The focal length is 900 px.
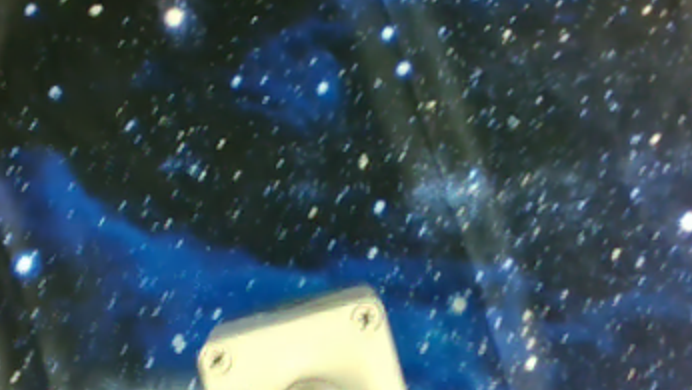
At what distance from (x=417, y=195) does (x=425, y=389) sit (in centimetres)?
9.2

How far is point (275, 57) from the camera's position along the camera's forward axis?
42.9 cm

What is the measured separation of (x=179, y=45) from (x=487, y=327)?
199 millimetres

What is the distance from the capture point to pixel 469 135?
1.422 ft

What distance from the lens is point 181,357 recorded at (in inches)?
16.93

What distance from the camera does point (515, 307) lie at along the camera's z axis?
0.436 m

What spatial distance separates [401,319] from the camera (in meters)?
0.434

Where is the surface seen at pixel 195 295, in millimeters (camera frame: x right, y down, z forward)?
(-72, 48, 430)

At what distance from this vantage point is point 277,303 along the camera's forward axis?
1.414 ft

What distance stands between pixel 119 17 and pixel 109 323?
14.7cm

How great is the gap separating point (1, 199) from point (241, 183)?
11.6 cm

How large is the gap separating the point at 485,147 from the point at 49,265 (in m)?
0.216

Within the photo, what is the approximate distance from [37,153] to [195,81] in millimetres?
83

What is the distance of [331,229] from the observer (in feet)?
1.417

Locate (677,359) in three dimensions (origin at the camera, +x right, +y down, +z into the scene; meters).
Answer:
(0.155, 0.077, 0.439)

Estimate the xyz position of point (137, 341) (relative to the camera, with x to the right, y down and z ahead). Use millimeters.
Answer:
(-100, 70, 429)

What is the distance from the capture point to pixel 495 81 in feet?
1.423

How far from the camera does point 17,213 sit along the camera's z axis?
0.425 metres
